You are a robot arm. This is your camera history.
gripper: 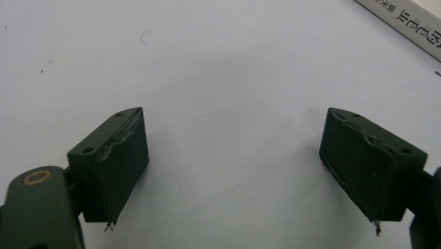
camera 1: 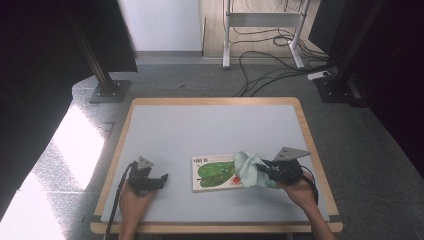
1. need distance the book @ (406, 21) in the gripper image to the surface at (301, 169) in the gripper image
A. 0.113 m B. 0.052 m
A.
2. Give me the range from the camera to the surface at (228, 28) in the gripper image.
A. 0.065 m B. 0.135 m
B.
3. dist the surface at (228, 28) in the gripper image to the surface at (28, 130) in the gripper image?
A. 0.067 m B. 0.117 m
B.
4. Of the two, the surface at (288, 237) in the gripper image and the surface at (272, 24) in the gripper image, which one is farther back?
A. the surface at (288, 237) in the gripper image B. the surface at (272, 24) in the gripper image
B.
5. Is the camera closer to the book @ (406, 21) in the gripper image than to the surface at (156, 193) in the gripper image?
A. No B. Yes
A.
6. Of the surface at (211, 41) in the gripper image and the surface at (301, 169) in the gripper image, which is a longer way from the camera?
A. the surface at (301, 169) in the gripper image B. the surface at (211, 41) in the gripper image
B.
